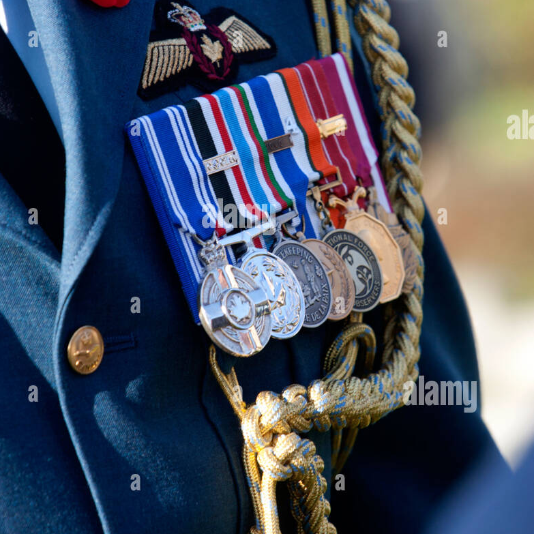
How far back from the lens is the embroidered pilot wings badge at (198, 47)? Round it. I'd say 24 inches.
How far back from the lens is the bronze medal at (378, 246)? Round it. I'd say 25 inches.
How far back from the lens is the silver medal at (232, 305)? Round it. I'd say 22 inches.
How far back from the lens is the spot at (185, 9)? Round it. I'd say 24 inches.
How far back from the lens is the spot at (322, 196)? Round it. I'd say 24 inches.
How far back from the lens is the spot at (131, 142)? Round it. I'd say 22 inches.
